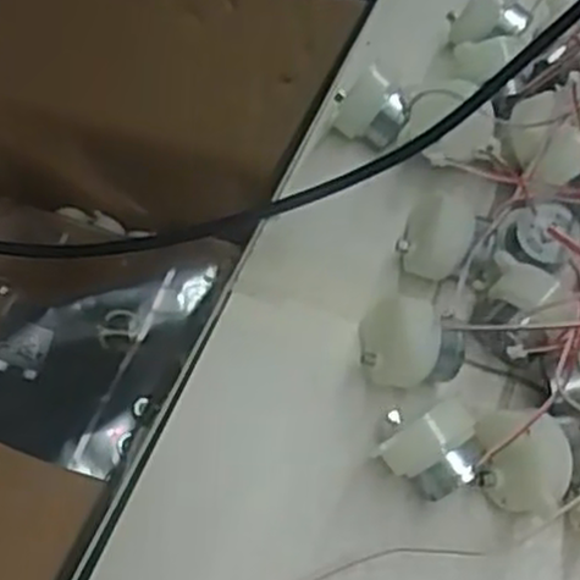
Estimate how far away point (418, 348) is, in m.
0.305
